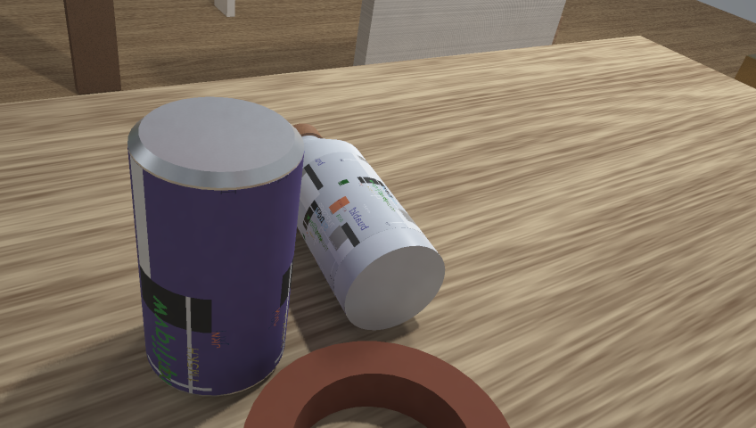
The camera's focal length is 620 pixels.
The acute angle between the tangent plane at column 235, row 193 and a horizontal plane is 89 deg.
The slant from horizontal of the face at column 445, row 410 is 90 deg.
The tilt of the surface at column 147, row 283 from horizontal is 90 deg.
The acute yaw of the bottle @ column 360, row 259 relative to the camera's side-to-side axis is 65 deg.
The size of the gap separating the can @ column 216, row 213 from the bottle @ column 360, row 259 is 0.027 m.
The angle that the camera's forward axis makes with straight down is 55 deg.
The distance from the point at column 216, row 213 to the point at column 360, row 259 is 0.099 m.
